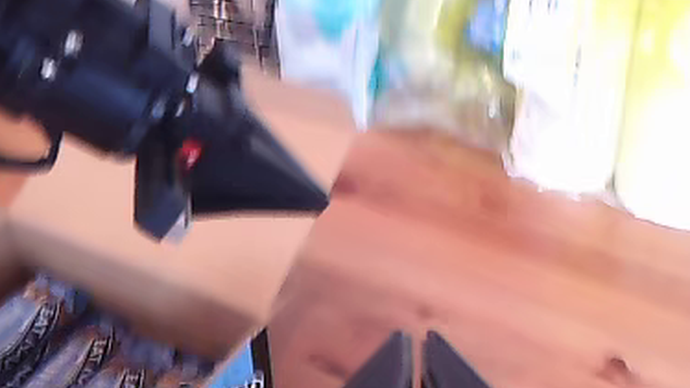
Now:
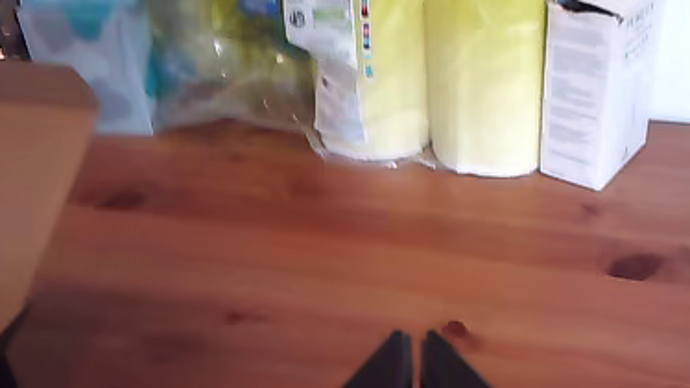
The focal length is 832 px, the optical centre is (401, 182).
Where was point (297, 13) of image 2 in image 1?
[516, 52]
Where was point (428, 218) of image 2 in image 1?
[603, 254]
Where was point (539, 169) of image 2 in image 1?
out of view
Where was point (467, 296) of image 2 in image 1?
[630, 336]
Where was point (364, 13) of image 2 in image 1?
[577, 63]
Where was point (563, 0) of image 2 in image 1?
out of view
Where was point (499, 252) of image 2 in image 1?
[664, 299]
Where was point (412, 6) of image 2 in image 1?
[620, 61]
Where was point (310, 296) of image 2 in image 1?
[490, 307]
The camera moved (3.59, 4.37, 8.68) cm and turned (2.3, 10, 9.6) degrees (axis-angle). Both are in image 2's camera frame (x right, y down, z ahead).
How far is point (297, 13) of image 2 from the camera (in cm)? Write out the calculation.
In image 1: (516, 52)
Lens distortion: small
Corrected for the turn = (516, 52) rotated by (-2.3, -10, -9.6) degrees = (350, 82)
Parallax in y = 82 - 13 = 69 px
Pixels from centre = 82 - 182 = -100 px
Depth = (focal length × move down - pixels from centre × move ahead) / parallax = (832 × 4.37 - (-100) × 8.68) / 69 = (3635.84 - (-868)) / 69 = 4503.84 / 69 = 65.3 cm
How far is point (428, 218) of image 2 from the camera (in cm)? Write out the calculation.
In image 1: (603, 254)
Lens distortion: small
Corrected for the turn = (603, 254) rotated by (-2.3, -10, -9.6) degrees = (467, 263)
Parallax in y = 263 - 218 = 45 px
Pixels from centre = 263 - 182 = 81 px
Depth = (focal length × move down - pixels from centre × move ahead) / parallax = (832 × 4.37 - 81 × 8.68) / 45 = (3635.84 - 703.08) / 45 = 2932.76 / 45 = 65.2 cm
